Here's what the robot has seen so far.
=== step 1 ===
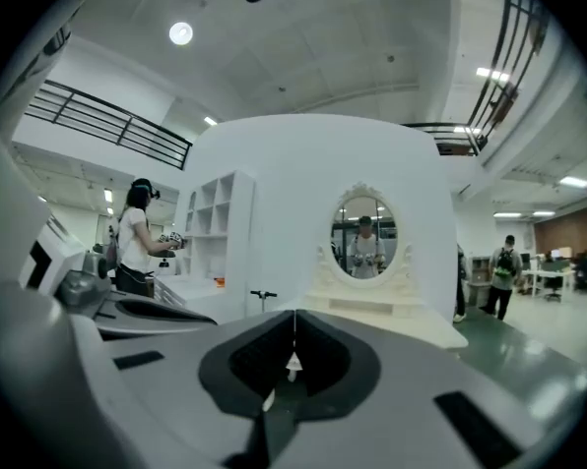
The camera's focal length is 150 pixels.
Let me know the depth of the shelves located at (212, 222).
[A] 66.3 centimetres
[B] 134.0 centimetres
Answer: [B]
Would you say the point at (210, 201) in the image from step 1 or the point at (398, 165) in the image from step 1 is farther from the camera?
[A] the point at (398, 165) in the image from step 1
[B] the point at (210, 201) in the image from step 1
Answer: [B]
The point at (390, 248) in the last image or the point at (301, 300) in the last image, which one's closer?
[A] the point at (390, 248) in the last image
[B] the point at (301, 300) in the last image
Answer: [A]
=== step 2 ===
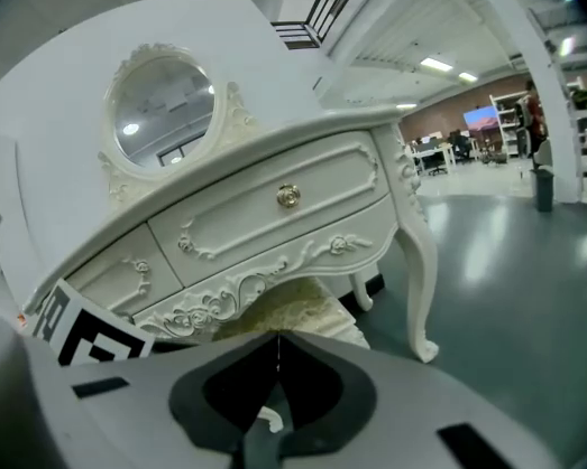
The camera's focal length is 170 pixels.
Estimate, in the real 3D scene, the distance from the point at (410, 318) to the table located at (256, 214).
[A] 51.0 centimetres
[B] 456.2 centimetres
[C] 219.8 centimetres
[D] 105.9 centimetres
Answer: [A]
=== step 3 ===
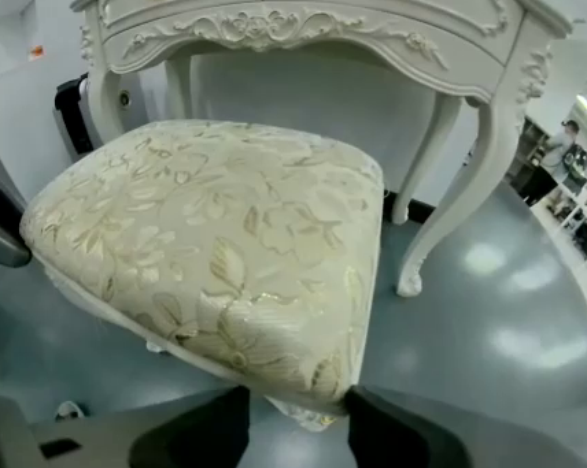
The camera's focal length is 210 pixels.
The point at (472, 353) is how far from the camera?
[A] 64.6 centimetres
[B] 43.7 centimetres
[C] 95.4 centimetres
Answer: [B]
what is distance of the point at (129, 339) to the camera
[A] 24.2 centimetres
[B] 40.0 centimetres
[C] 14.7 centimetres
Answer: [B]
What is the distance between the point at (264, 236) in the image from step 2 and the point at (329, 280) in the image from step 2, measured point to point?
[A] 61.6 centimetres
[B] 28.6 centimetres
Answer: [A]
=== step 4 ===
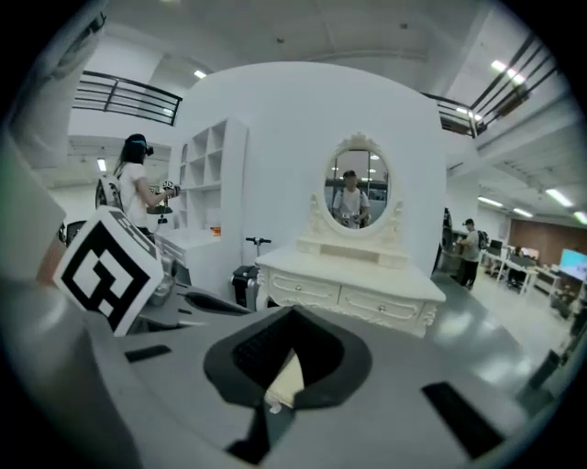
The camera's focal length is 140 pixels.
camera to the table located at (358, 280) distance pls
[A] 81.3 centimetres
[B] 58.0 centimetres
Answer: [B]
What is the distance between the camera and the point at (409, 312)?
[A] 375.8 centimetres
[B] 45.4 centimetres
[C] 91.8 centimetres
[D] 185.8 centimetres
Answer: [B]
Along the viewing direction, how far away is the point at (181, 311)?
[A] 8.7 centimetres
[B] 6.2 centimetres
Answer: [A]
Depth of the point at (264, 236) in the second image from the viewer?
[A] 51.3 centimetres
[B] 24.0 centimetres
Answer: [B]
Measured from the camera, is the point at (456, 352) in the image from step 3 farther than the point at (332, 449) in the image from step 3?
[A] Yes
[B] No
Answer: [A]
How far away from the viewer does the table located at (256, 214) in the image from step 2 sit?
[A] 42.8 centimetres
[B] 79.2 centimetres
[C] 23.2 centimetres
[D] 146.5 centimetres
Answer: [C]
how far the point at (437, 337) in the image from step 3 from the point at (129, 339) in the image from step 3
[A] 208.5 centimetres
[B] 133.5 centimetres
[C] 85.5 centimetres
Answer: [C]
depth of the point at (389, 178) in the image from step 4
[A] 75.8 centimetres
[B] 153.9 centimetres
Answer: [A]
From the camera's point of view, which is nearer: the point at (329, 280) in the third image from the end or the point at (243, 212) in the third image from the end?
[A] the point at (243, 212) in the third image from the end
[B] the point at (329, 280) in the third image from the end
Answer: [A]
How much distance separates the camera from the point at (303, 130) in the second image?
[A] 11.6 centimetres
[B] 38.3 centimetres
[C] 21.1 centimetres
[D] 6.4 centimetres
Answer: [C]
